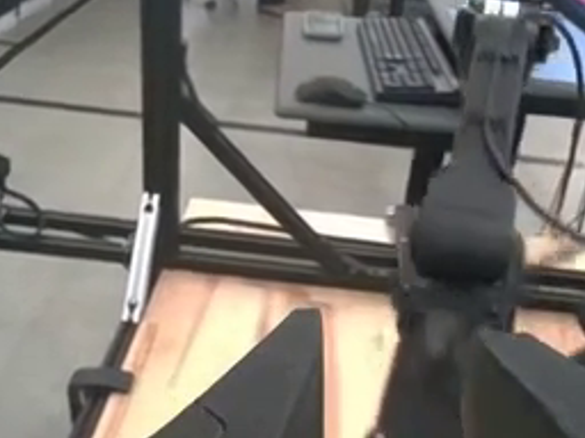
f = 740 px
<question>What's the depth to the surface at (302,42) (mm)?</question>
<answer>roughly 1592 mm</answer>
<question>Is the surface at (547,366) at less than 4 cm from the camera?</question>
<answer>no</answer>
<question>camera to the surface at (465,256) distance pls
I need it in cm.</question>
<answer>roughly 49 cm</answer>
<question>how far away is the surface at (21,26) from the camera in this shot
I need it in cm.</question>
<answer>roughly 456 cm</answer>
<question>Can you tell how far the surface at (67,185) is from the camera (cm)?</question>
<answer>roughly 294 cm</answer>
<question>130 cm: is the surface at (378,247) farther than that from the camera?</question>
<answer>no</answer>
